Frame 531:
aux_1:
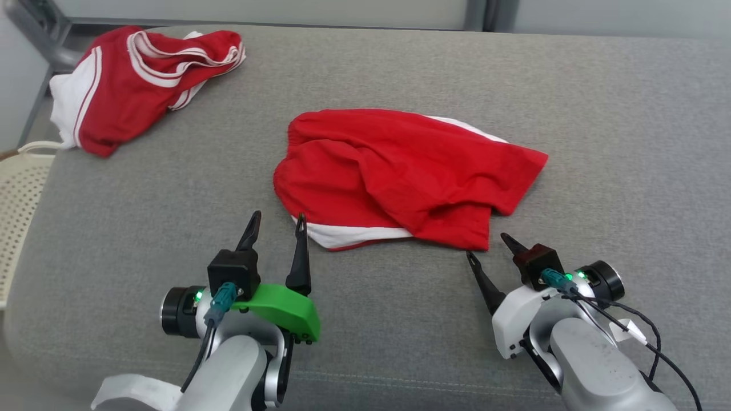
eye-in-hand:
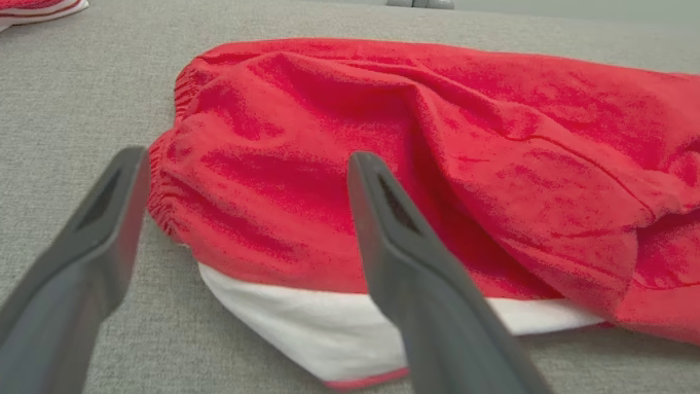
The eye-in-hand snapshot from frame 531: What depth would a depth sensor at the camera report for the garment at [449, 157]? The estimated depth of the garment at [449, 157] from the camera is 203 mm.
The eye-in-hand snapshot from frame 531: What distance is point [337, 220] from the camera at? Point [337, 220] is at a depth of 196 mm.
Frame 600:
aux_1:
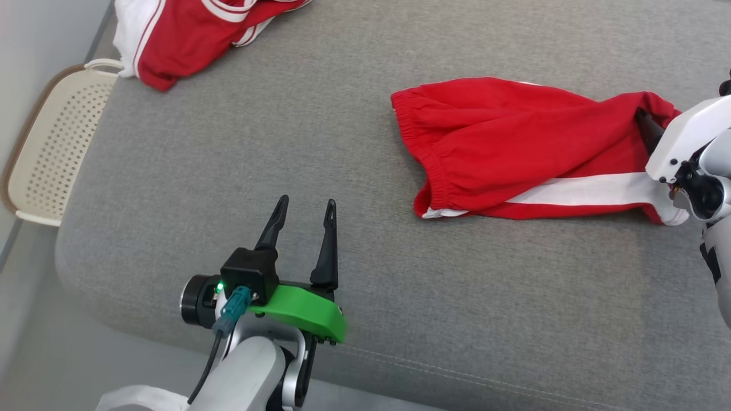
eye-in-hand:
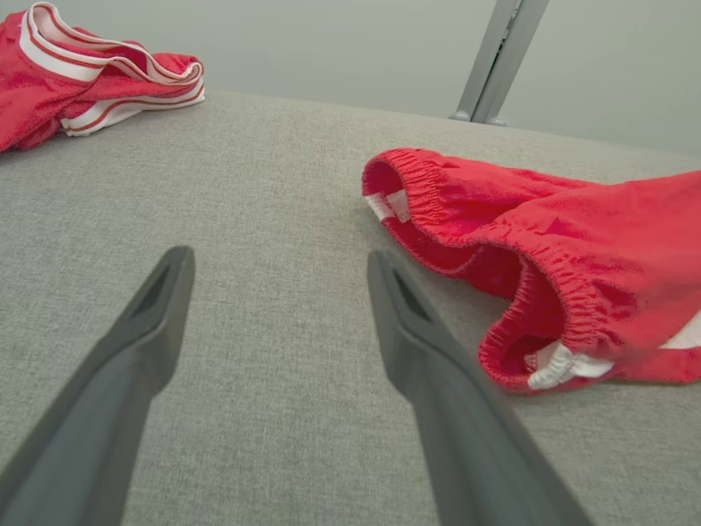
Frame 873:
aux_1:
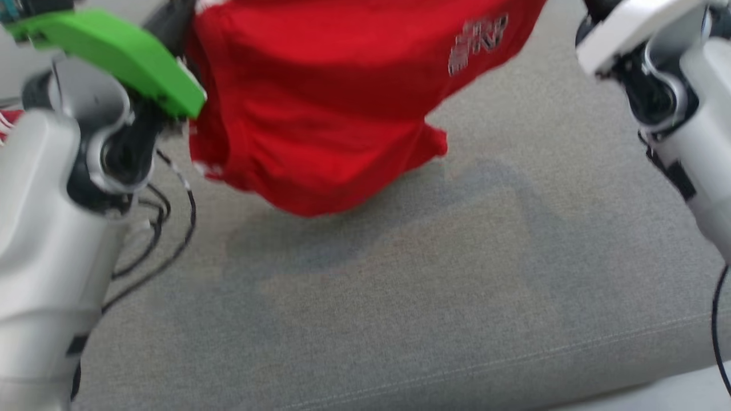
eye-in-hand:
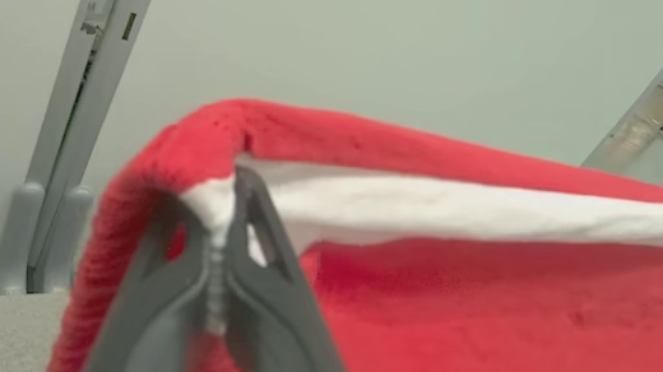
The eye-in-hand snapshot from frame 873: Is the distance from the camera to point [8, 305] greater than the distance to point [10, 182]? no
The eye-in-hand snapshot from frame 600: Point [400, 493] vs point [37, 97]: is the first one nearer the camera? yes
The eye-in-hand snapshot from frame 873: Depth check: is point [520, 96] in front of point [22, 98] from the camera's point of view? no
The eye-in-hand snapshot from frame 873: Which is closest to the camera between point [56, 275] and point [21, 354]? Looking at point [56, 275] and point [21, 354], the camera sits closer to point [21, 354].
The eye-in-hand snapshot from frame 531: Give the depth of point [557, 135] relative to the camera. Point [557, 135] lies at roughly 217 mm from the camera.
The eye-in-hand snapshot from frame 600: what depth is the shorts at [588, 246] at From the lens, the shorts at [588, 246] is about 212 mm away.
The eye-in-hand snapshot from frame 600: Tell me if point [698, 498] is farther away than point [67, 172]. no
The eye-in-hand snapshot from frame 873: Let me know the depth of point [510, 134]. In camera coordinates, point [510, 134] has a depth of 1181 mm.
